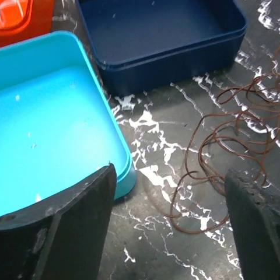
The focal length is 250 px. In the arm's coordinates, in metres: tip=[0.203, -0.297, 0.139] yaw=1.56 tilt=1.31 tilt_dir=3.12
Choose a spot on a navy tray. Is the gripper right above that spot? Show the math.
Navy tray: at (163, 29)
Spot straight below the gripper: (163, 210)
Gap right in the picture ~ -0.005 m
Gap up in the picture ~ 0.251 m
Picture right, in the arm's axes = (cos(yaw), sin(yaw)) = (cos(1.56), sin(1.56)) = (0.011, 1.000)
Picture up, in the arm's axes = (-sin(yaw), cos(yaw)) = (-1.000, 0.011)
Move = gap right * picture right + gap up * picture up = -0.005 * (0.011, 1.000) + 0.251 * (-1.000, 0.011) = (-0.251, -0.002) m
Target = tip + move = (0.203, -0.297) + (-0.251, -0.002) = (-0.048, -0.299) m
Length of the move = sqrt((-0.251)**2 + (-0.002)**2) = 0.251 m
Lined up (within 0.02 m)? 0.251 >= 0.02, so no
